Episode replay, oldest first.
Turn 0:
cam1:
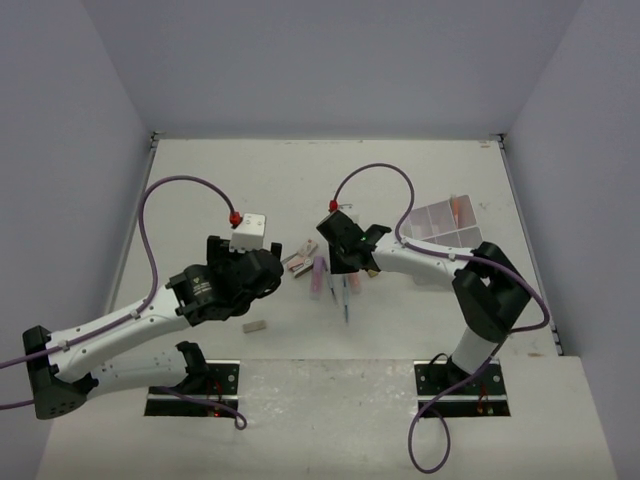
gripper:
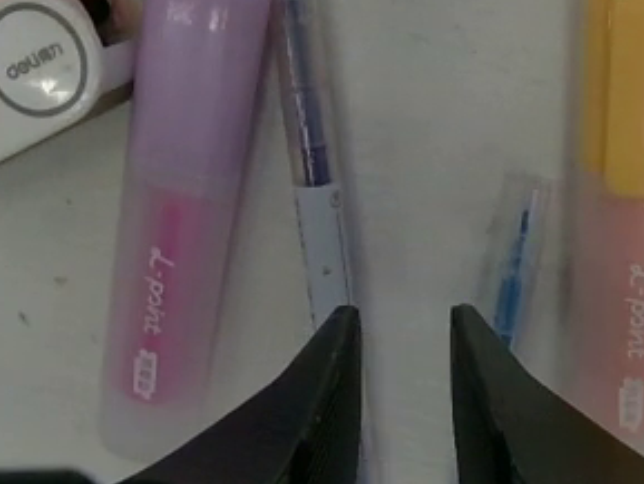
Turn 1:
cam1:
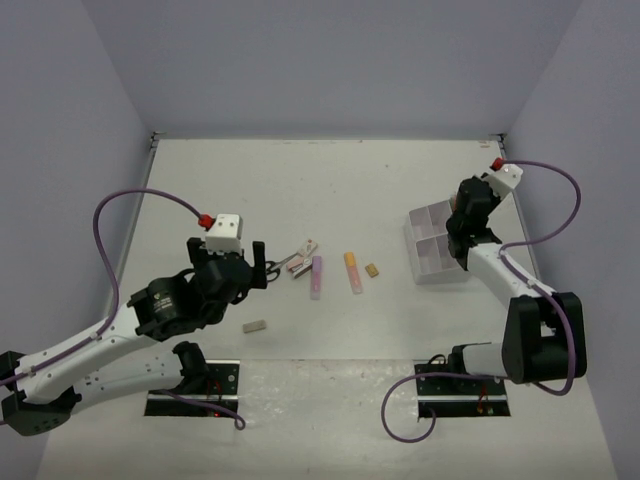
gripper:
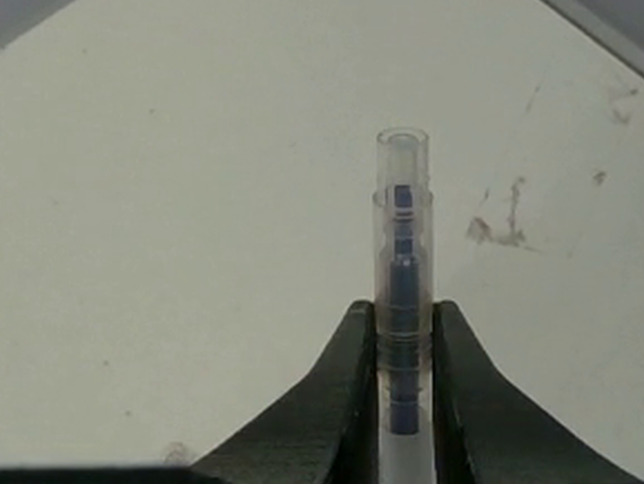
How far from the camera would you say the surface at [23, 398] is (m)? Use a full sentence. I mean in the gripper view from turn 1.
The distance from the camera to the surface at [23, 398] comes out to 0.371 m.
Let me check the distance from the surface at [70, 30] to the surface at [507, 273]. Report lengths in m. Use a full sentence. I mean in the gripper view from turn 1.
The surface at [70, 30] and the surface at [507, 273] are 0.266 m apart.
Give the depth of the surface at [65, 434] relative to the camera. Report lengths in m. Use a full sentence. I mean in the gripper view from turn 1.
Measured from the camera, the surface at [65, 434] is 0.360 m away.
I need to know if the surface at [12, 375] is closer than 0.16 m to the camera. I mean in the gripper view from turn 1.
no
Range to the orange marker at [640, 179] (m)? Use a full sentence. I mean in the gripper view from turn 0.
From where the picture was taken, the orange marker at [640, 179] is about 0.157 m away.
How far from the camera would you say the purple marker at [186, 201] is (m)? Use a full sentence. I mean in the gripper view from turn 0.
From where the picture was taken, the purple marker at [186, 201] is about 0.180 m away.
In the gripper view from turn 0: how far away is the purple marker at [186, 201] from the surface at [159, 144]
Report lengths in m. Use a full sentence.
The surface at [159, 144] and the purple marker at [186, 201] are 0.013 m apart.
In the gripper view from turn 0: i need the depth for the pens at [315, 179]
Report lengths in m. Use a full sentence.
Relative to the camera, the pens at [315, 179] sit at a depth of 0.183 m.
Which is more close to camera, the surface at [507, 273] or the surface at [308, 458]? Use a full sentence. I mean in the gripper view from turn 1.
Looking at the surface at [507, 273] and the surface at [308, 458], the camera sits closer to the surface at [308, 458].
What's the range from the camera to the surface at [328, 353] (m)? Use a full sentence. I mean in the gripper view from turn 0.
In camera coordinates, the surface at [328, 353] has a depth of 0.122 m.
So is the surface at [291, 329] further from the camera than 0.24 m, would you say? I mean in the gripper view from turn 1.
yes
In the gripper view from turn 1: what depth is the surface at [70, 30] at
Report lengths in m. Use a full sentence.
The range from the camera to the surface at [70, 30] is 0.466 m.
